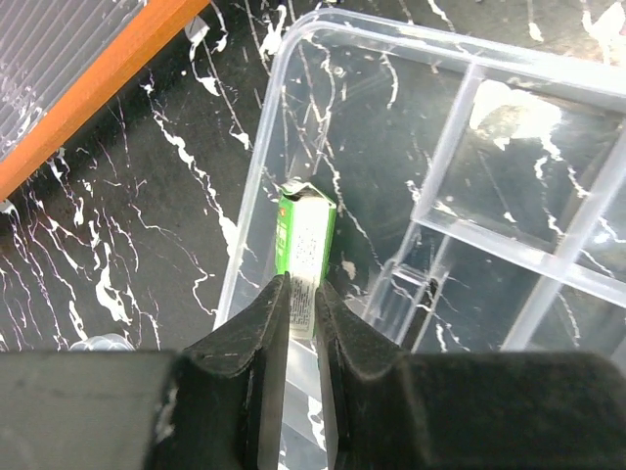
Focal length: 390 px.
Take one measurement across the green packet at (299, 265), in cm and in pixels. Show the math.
True span ≈ 6.3 cm
Opposite edges: (290, 337), (310, 183)
Apparent span = √((310 - 290)² + (337 - 183)²) = 155 px
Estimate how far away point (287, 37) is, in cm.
17.0
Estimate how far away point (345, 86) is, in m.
0.162
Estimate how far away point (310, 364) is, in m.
0.197
